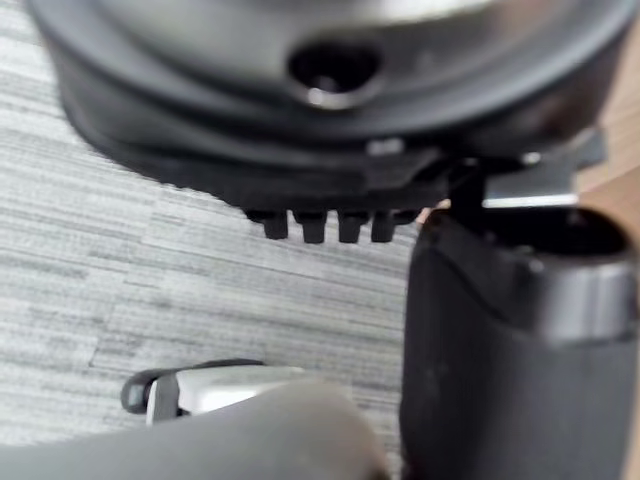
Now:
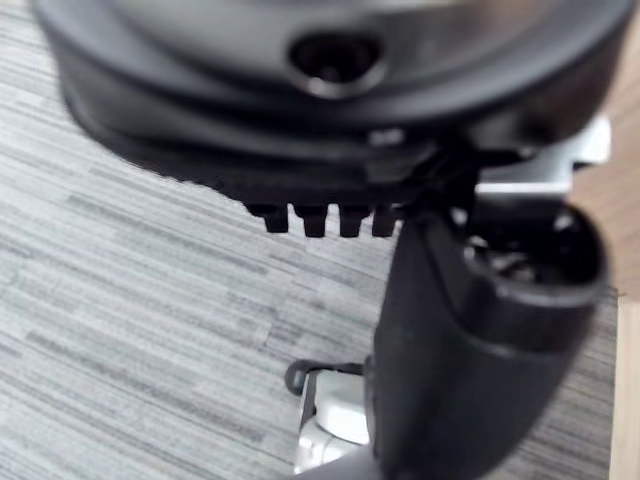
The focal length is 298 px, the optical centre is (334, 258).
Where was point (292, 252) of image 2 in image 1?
[122, 246]
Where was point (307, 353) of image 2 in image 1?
[152, 363]
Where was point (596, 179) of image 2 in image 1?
hidden
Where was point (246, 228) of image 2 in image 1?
[52, 222]
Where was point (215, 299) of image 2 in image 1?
[11, 319]
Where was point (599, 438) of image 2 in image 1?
hidden
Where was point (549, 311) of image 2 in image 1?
moved
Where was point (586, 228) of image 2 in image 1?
on the gripper
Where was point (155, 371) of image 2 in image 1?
out of view
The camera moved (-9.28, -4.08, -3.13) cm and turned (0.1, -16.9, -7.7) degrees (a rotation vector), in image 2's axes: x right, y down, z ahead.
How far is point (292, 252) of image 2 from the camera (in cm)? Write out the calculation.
Match in image 1: (122, 246)
Lens distortion: small
With the camera's turn undone = (122, 246) rotated by (-0.1, 16.9, 7.7) degrees = (237, 229)
Shift in x = 237 - 292 = -55 px
Pixels from centre = 237 - 334 = -97 px
Depth = (focal length × move right - pixels from centre × move ahead) / shift = (298 × (-9.28) - (-97) × (-3.13)) / (-55) = (-2765.44 - 303.61) / (-55) = -3069.05 / (-55) = 55.8 cm
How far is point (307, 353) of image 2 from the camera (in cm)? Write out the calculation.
Match in image 1: (152, 363)
Lens distortion: small
With the camera's turn undone = (152, 363) rotated by (-0.1, 16.9, 7.7) degrees = (246, 334)
Shift in x = 246 - 307 = -61 px
Pixels from centre = 246 - 334 = -88 px
Depth = (focal length × move right - pixels from centre × move ahead) / shift = (298 × (-9.28) - (-88) × (-3.13)) / (-61) = (-2765.44 - 275.44) / (-61) = -3040.88 / (-61) = 49.9 cm
